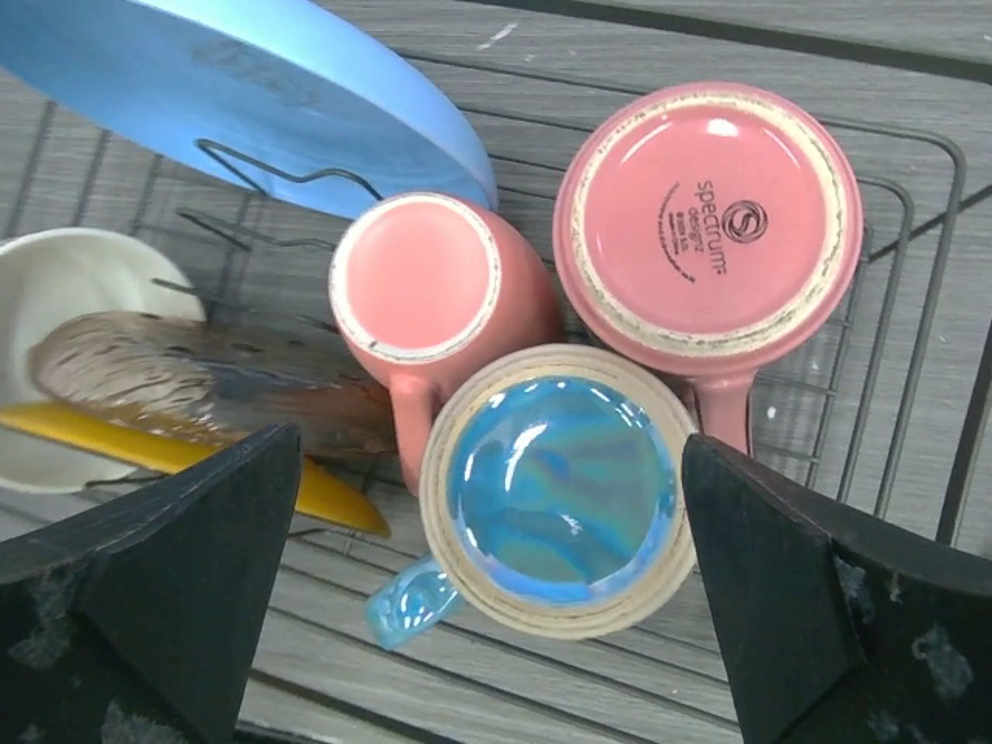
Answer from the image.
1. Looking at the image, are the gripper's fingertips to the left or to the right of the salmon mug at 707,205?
left
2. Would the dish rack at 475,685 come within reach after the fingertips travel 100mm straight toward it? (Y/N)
N
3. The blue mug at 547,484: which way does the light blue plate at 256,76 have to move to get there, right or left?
right
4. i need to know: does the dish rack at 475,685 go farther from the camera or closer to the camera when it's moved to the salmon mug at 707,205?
closer
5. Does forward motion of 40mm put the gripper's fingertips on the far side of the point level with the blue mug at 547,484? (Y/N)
Y
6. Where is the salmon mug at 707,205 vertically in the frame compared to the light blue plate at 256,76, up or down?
down
